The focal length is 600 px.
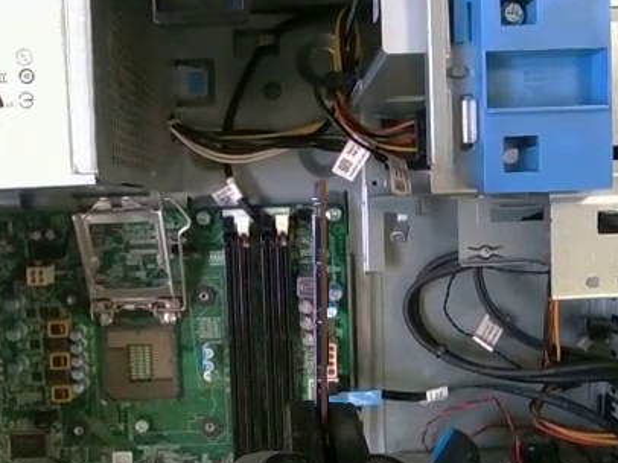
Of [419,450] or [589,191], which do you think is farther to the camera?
[419,450]

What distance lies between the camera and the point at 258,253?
1.074ft

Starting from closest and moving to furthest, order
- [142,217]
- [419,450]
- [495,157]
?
[495,157] → [142,217] → [419,450]

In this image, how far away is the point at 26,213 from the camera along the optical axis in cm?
32.8

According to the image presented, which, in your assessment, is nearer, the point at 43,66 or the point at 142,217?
the point at 43,66

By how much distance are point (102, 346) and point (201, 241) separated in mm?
82

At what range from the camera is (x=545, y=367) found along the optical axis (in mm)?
322

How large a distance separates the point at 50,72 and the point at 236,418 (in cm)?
21.7

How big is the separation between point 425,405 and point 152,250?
179 millimetres

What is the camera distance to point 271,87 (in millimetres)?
338

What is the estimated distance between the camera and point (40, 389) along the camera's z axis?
1.091ft

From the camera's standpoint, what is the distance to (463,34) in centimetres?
18.5

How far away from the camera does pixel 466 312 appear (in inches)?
13.70

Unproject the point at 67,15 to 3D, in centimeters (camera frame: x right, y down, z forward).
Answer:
(-7.6, -6.8, 18.6)

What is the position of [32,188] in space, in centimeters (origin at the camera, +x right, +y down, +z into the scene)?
(-9.0, -1.4, 19.1)

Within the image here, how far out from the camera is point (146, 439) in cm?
33.7

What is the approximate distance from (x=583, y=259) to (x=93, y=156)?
0.16 metres

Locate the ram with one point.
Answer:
(320, 306)
